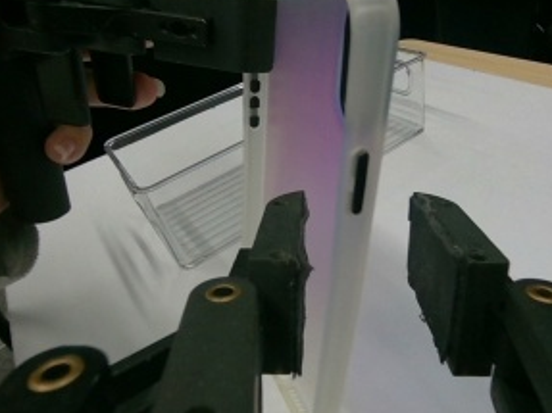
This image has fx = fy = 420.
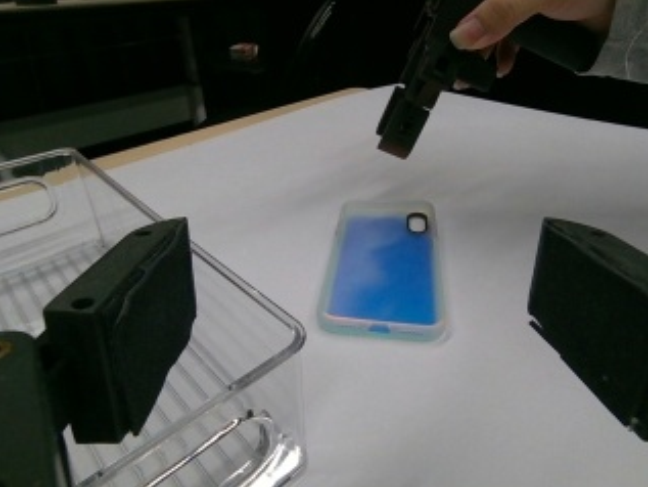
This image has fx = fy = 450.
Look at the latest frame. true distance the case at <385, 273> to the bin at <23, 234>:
25.4cm
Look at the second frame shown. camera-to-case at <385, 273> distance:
30.2cm
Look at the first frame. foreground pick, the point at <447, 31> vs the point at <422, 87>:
the point at <422, 87>
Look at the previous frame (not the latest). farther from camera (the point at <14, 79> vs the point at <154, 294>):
the point at <154, 294>
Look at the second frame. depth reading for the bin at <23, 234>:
31.3cm
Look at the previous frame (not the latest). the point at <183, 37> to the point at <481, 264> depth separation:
5.7cm
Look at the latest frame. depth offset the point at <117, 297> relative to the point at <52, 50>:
-159.5cm
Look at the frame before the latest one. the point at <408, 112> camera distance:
38.2cm
